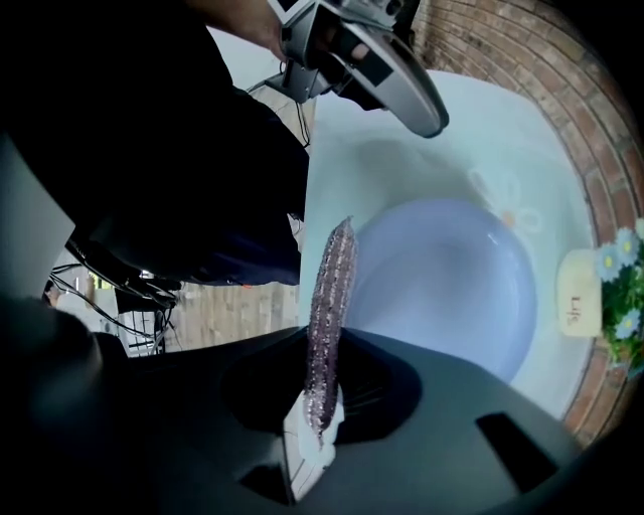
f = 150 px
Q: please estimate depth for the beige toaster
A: No beige toaster in view, so I can't say.
Q: Pick the nearer of the thin glittery purple scrubber and the spot at pixel x=369, y=310.
A: the thin glittery purple scrubber
